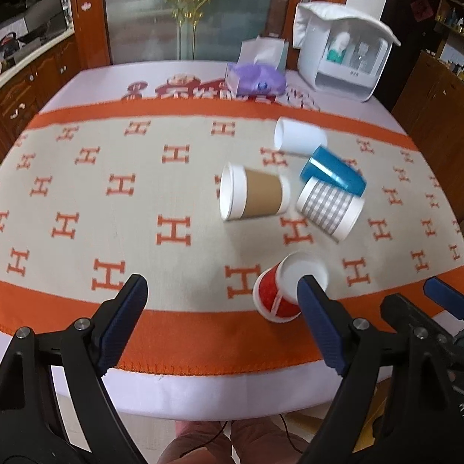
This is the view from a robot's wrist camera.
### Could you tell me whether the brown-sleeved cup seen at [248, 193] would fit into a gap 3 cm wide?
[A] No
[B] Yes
A

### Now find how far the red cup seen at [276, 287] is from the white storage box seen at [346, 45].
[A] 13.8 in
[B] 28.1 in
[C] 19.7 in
B

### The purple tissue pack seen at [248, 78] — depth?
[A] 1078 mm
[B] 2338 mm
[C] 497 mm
C

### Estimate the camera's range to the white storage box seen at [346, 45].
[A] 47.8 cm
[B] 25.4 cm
A

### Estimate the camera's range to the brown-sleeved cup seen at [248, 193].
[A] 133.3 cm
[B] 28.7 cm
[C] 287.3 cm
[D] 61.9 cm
B

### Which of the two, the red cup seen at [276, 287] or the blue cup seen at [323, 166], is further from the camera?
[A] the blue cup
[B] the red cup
A

